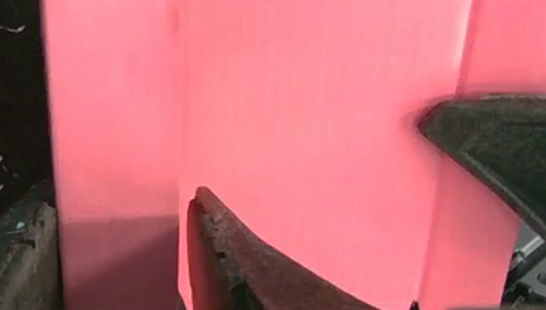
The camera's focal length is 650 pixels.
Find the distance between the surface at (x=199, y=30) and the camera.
17.0 cm
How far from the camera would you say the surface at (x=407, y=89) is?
18.9 cm
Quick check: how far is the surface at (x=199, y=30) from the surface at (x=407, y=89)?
6.0 cm
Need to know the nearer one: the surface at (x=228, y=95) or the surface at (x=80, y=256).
the surface at (x=80, y=256)
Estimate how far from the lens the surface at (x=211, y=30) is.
17.1 cm
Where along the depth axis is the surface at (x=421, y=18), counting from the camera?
17.8 cm
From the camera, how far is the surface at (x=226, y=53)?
17.6 cm
